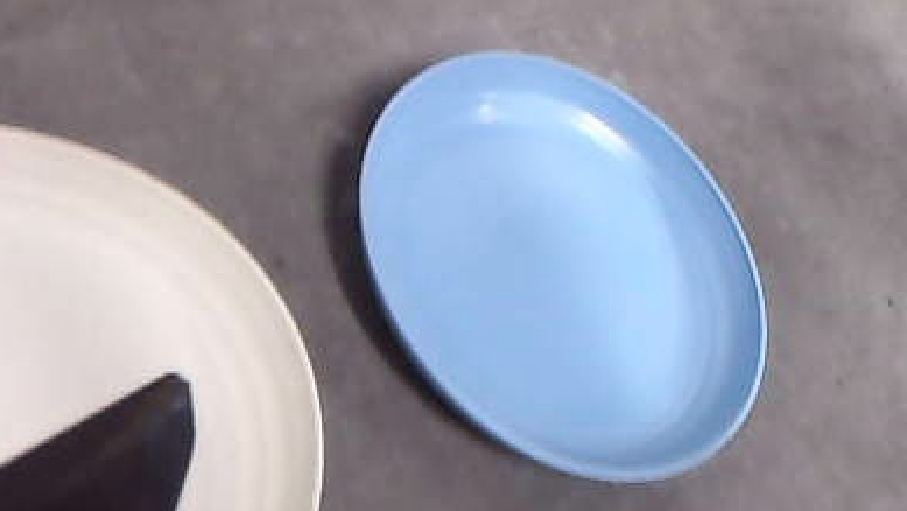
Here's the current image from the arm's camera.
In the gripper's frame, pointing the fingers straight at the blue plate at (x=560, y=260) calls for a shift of 13 millimeters left and 138 millimeters down.
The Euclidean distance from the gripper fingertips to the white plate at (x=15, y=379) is 268 millimeters.
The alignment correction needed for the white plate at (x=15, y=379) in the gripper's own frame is 175 millimeters left and 109 millimeters down.
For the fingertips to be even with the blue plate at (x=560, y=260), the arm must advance 310 millimeters.
